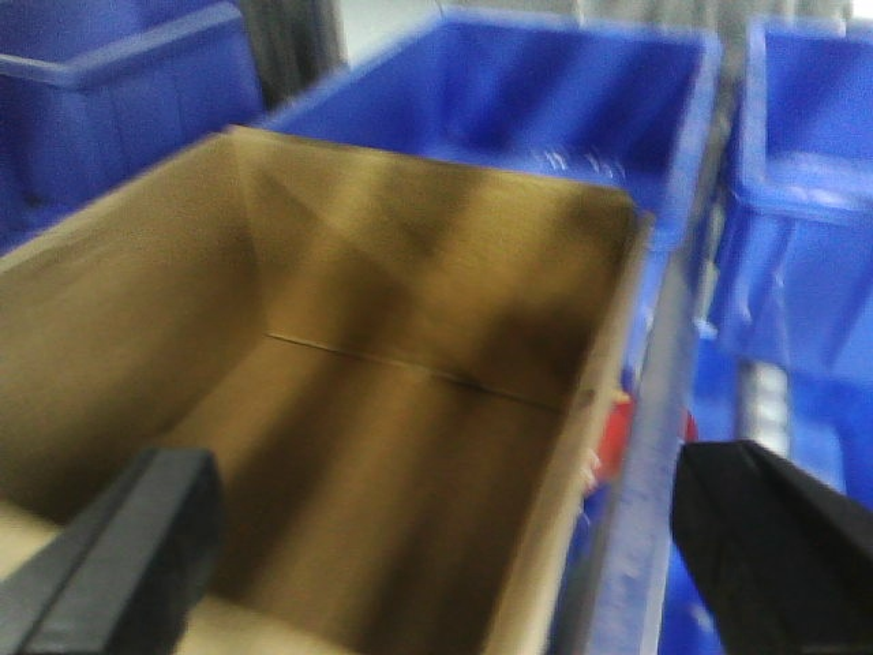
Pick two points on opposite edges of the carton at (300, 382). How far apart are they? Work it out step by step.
True size ≈ 31.5 cm
Edge pixels: (262, 612), (339, 147)
Size in pixels = √((339 - 262)² + (612 - 147)²) = 471 px
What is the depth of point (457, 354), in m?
0.55
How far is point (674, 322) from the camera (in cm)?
55.0
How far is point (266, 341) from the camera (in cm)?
60.3
